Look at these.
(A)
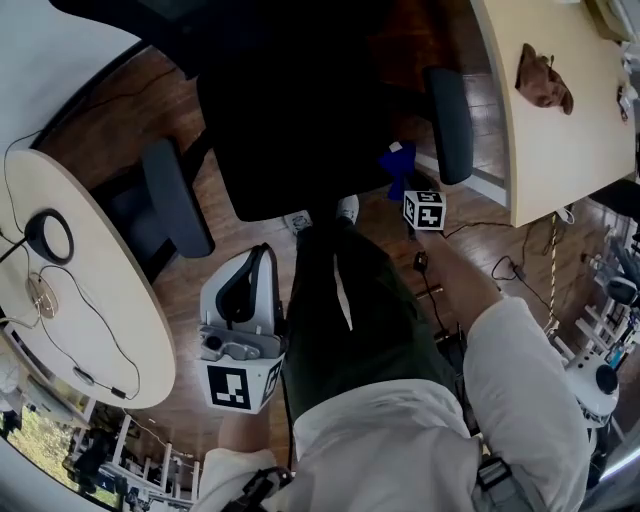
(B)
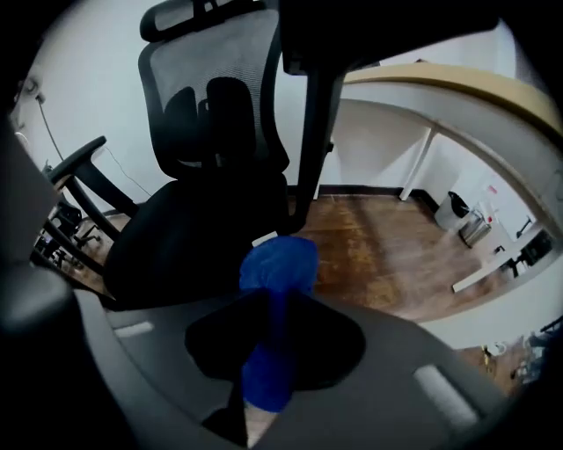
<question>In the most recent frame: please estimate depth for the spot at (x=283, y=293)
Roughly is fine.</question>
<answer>4 in</answer>
